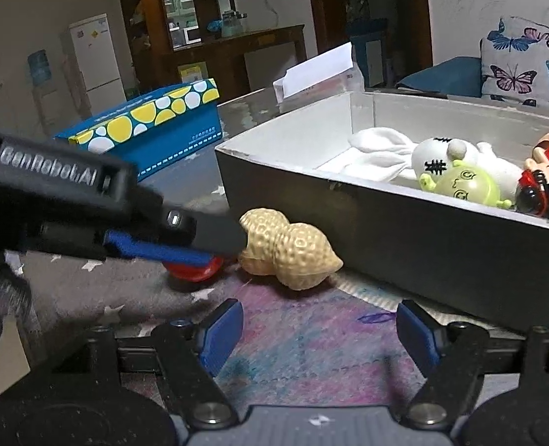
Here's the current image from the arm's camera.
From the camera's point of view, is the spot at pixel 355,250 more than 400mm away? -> no
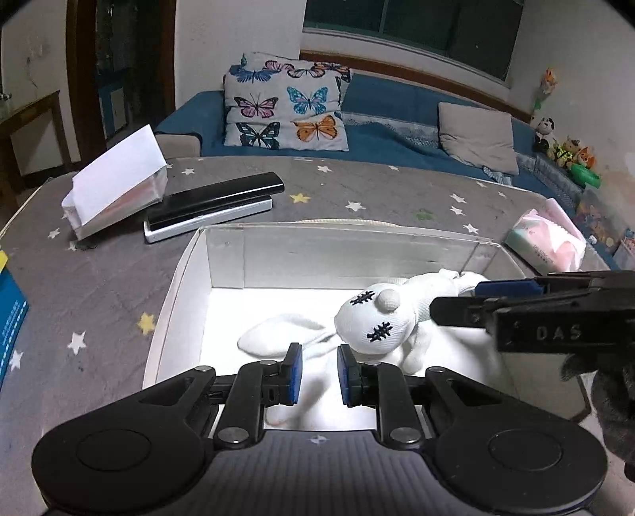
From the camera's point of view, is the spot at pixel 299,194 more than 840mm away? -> no
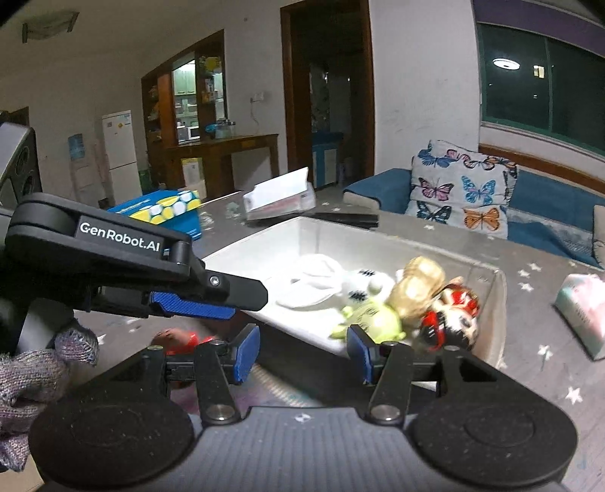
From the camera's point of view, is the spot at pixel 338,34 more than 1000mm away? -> yes
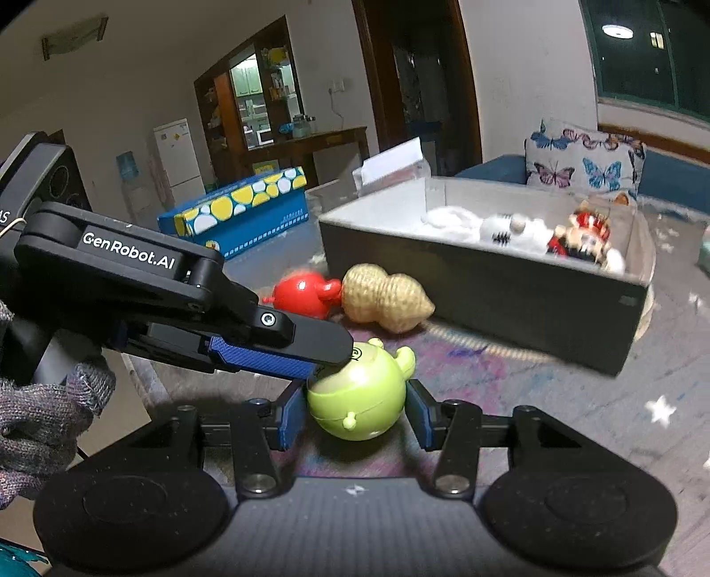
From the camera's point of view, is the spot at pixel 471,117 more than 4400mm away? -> no
